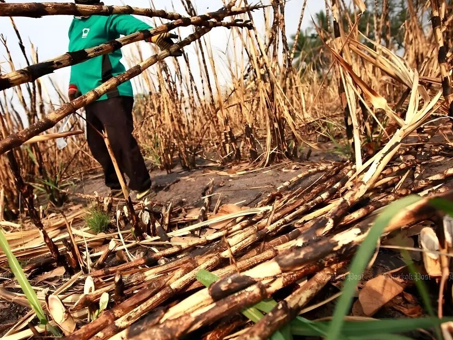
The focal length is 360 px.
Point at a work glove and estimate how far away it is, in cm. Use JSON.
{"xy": [165, 42], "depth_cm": 217.2}
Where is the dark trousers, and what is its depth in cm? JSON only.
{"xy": [118, 140], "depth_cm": 350.1}
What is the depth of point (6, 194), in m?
3.218
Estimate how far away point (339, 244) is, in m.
1.053
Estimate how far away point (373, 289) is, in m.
1.142
